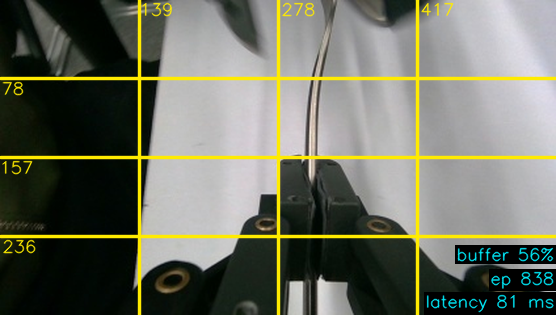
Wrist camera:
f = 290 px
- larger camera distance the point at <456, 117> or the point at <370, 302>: the point at <456, 117>
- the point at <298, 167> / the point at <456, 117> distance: 4.4 in
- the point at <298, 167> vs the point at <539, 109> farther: the point at <539, 109>
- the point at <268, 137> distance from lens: 6.5 in
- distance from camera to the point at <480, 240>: 5.3 in
